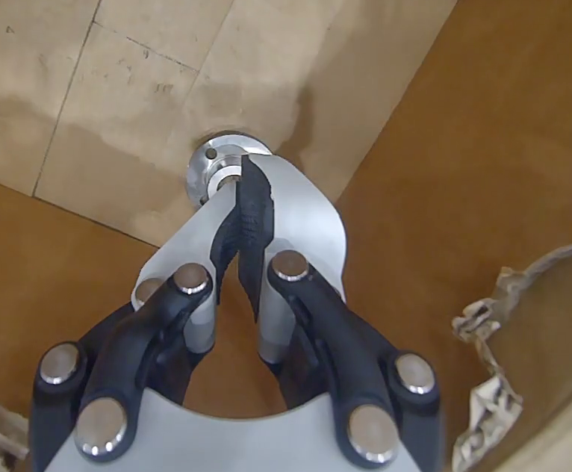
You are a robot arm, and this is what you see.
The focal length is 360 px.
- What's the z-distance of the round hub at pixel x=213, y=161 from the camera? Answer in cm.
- 19.9 cm
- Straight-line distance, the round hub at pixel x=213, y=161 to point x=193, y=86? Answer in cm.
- 4.4 cm
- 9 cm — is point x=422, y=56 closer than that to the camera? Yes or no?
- no
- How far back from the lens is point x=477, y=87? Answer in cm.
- 15.4 cm
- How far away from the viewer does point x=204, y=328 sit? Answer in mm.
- 90 mm
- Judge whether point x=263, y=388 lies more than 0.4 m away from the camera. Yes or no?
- no
